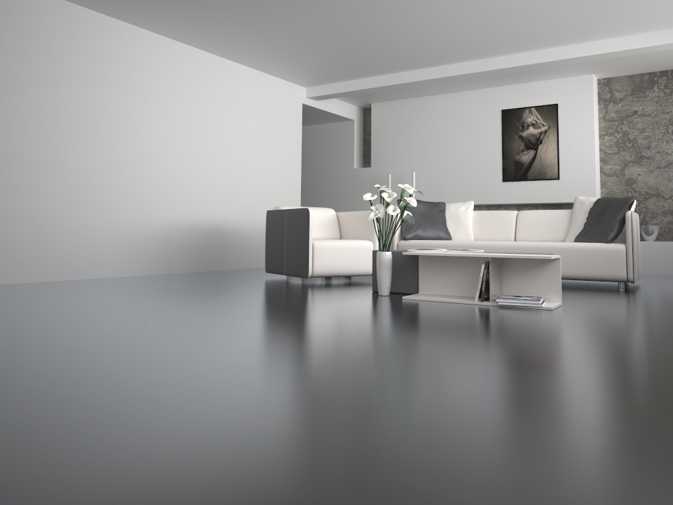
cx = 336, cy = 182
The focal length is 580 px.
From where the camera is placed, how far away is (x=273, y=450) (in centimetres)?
116

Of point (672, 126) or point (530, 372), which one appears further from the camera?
point (672, 126)

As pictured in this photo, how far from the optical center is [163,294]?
4.01 metres

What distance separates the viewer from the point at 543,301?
3.57m

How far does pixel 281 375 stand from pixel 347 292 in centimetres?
259

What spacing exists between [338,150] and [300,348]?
733 cm

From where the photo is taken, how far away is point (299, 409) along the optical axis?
4.67 feet

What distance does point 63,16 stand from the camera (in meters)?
5.18

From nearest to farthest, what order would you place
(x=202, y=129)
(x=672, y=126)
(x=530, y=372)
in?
(x=530, y=372) → (x=202, y=129) → (x=672, y=126)

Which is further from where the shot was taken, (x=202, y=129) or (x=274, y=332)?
(x=202, y=129)

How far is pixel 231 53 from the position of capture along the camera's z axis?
264 inches

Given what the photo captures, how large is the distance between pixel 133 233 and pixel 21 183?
3.95ft

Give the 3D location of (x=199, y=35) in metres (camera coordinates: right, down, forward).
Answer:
(-1.45, -1.55, 6.10)

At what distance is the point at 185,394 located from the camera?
5.07 ft

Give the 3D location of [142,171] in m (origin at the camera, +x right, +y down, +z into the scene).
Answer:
(-1.95, -0.12, 5.84)

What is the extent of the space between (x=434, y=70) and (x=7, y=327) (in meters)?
5.67

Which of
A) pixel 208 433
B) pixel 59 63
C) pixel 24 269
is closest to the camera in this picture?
pixel 208 433

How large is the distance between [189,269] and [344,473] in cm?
550

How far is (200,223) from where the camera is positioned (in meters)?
6.45

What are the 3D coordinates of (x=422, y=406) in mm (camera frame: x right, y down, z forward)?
(219, 566, 1464)

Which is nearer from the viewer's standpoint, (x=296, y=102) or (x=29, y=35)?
(x=29, y=35)

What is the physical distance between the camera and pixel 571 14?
17.7ft

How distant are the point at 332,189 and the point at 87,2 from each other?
503 centimetres
